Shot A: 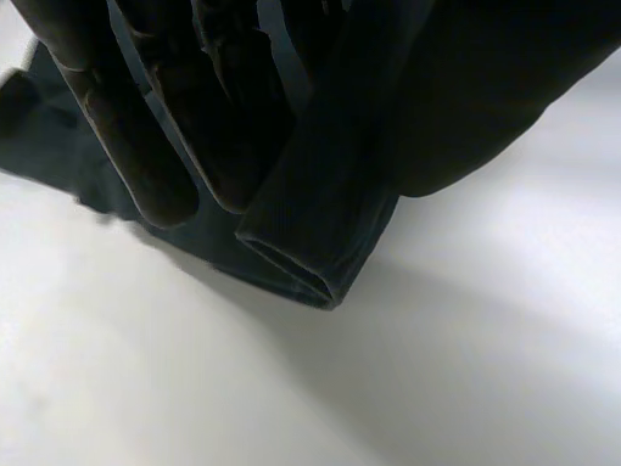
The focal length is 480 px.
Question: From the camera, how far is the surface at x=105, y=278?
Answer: Somewhere near 31.0 cm.

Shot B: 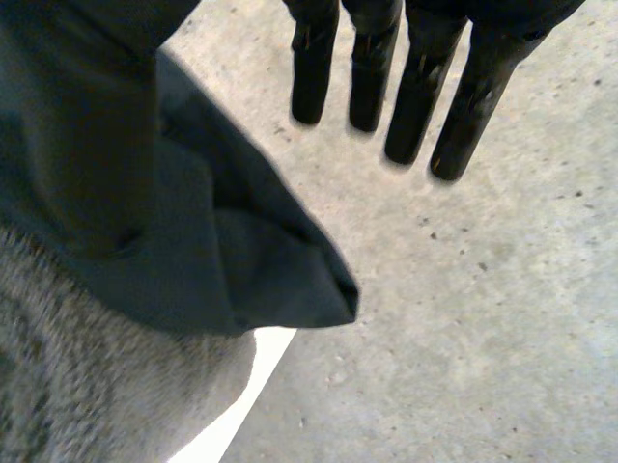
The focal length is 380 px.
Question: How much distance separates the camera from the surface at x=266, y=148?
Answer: Its depth is about 53.3 cm.

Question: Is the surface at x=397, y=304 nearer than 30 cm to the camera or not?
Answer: No

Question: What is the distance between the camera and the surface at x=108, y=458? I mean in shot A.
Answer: I'd say 25.3 cm.

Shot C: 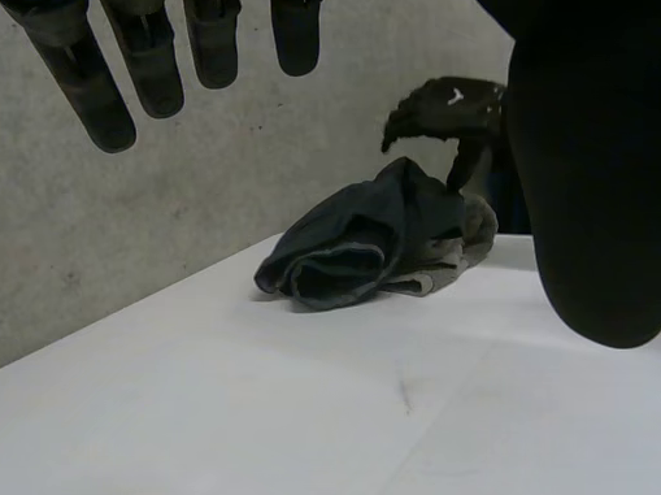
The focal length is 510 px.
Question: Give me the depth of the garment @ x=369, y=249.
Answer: The garment @ x=369, y=249 sits about 61.1 cm away.

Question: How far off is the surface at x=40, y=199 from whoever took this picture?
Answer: I'd say 66.6 cm.

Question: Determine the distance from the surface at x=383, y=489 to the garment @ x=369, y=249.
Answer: Straight line: 31.8 cm.

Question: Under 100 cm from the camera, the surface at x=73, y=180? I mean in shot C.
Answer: Yes

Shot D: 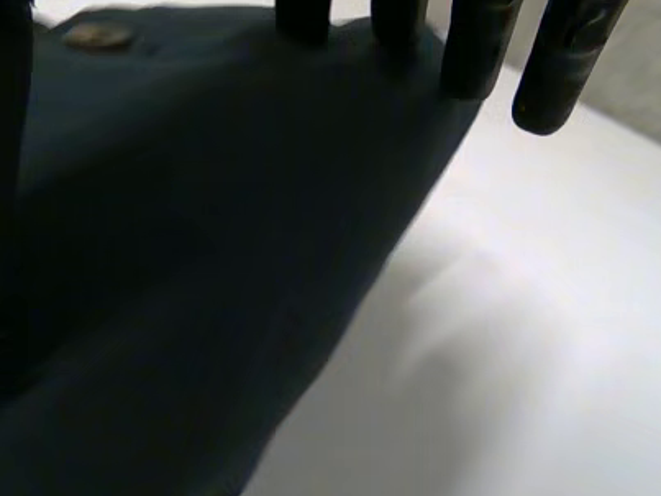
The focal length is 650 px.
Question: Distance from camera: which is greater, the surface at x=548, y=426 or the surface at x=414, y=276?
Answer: The surface at x=414, y=276 is the farther one.

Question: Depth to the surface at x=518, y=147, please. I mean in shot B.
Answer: Close to 47.3 cm.

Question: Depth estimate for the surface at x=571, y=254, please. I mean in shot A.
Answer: Its depth is about 24.1 cm.

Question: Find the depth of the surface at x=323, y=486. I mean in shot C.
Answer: Depth: 34.4 cm.

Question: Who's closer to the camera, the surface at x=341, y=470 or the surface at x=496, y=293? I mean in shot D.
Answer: the surface at x=341, y=470

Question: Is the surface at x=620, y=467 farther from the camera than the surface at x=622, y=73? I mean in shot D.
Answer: No

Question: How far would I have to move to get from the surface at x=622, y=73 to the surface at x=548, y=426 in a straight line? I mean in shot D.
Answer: Estimated: 43.5 cm.

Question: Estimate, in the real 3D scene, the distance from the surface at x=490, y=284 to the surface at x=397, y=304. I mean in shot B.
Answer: Approximately 12.2 cm.

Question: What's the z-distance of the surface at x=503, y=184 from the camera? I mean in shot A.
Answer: Estimated at 26.7 cm.

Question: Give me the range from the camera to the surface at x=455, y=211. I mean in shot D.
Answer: About 31.9 cm from the camera.

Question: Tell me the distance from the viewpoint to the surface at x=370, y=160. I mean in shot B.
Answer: Approximately 50.9 cm.

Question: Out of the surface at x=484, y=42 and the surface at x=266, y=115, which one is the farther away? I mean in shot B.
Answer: Probably the surface at x=266, y=115.

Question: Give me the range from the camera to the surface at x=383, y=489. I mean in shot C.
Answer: It's about 33.4 cm away.

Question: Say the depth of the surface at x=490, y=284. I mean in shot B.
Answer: 49.5 cm from the camera.

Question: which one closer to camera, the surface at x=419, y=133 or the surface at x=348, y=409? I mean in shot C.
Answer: The surface at x=348, y=409 is closest.

